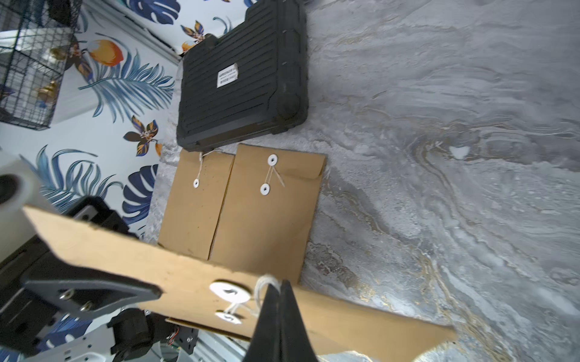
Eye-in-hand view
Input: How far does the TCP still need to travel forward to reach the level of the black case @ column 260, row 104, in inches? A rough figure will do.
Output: 14 in along the approach axis.
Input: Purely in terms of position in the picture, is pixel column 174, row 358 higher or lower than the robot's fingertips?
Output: Pixel column 174, row 358 is lower in the picture.
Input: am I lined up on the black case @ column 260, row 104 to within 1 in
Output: no
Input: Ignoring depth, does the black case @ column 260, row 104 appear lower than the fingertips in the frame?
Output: No.
